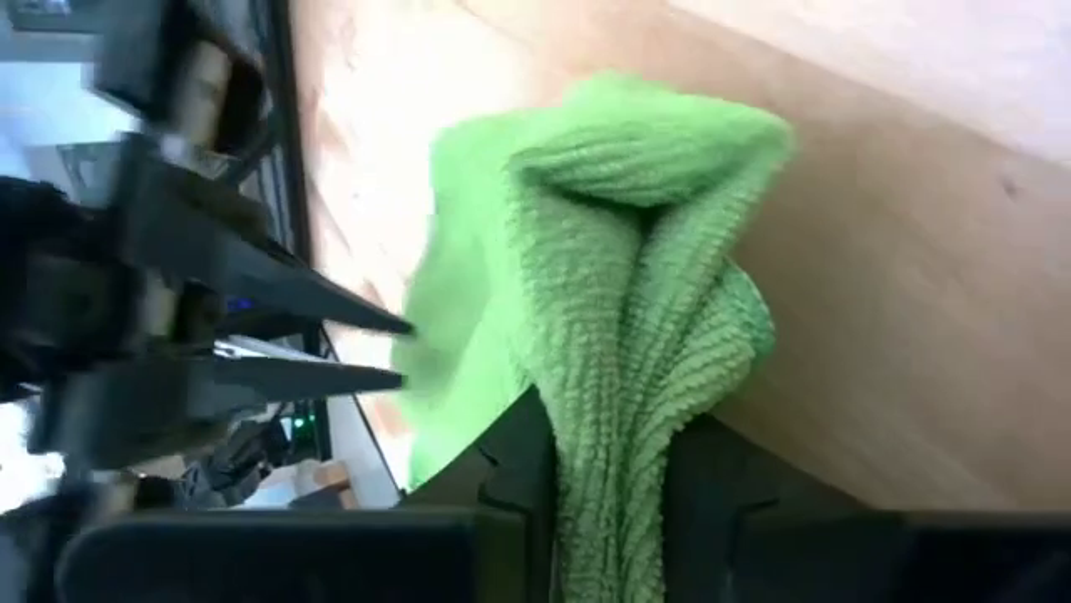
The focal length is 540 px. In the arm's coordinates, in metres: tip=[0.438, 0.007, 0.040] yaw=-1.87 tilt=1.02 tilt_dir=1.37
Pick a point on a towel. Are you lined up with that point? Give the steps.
Towel: at (628, 417)
Spot straight below the gripper: (746, 340)
Gap right in the image ≈ 0.021 m, after correcting for the viewing angle (in raw pixels, the point is left of the landing spot)
Gap up in the image ≈ 0.012 m, after correcting for the viewing angle (in raw pixels, the point is below the landing spot)
Image right, in the arm's axes = (cos(yaw), sin(yaw)) = (cos(-1.87), sin(-1.87)) = (-0.295, -0.956)
Image up, in the arm's axes = (-sin(yaw), cos(yaw)) = (0.956, -0.295)
Move = gap right × image right + gap up × image up = 0.021 × (-0.295, -0.956) + 0.012 × (0.956, -0.295) = (0.005, -0.024) m
Goal = tip + move = (0.438, 0.007) + (0.005, -0.024) = (0.443, -0.017) m
Length of the move = √(0.005² + (-0.024)²) = 0.025 m
Lined up (within 0.02 m)? 0.025 ≥ 0.02, so no
